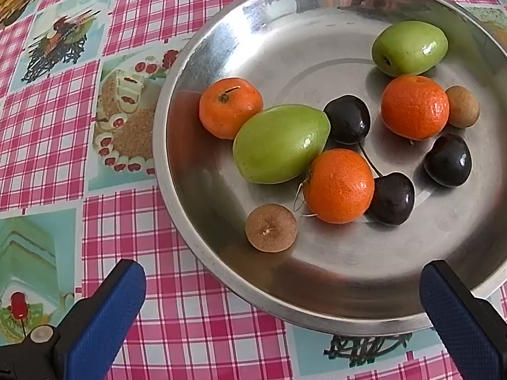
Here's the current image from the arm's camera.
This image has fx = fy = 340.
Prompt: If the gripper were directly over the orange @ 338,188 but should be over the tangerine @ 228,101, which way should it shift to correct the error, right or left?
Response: left

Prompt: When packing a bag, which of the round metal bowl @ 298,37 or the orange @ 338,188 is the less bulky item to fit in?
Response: the orange

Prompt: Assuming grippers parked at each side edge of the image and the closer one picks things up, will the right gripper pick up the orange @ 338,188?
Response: yes

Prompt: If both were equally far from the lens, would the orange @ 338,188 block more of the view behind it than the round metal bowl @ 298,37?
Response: no

